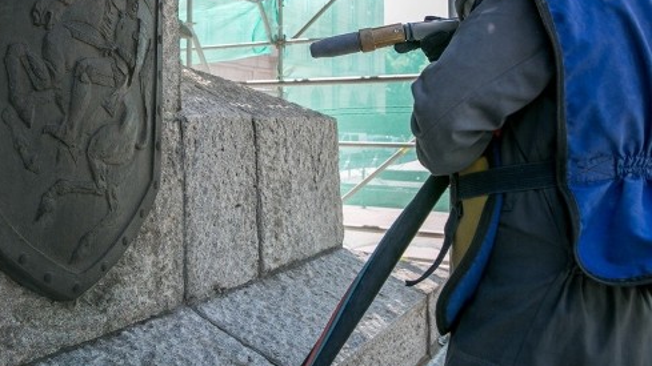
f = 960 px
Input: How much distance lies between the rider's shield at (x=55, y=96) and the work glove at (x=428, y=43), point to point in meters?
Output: The rider's shield at (x=55, y=96) and the work glove at (x=428, y=43) are 0.85 m apart.
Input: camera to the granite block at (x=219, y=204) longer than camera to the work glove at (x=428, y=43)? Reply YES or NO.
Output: YES
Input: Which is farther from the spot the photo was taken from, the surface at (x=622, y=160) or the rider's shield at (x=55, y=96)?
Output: Out of the surface at (x=622, y=160) and the rider's shield at (x=55, y=96), the one further from the camera is the rider's shield at (x=55, y=96).
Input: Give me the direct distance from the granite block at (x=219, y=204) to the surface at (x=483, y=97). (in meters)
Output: Straight-line distance, the granite block at (x=219, y=204) to the surface at (x=483, y=97): 1.09 m.
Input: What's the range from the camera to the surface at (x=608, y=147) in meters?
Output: Measured from the camera, the surface at (x=608, y=147) is 1.81 m away.
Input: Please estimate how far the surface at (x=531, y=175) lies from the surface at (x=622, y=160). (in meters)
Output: The distance of the surface at (x=531, y=175) from the surface at (x=622, y=160) is about 0.17 m.
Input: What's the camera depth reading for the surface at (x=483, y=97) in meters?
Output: The surface at (x=483, y=97) is at a depth of 1.85 m.
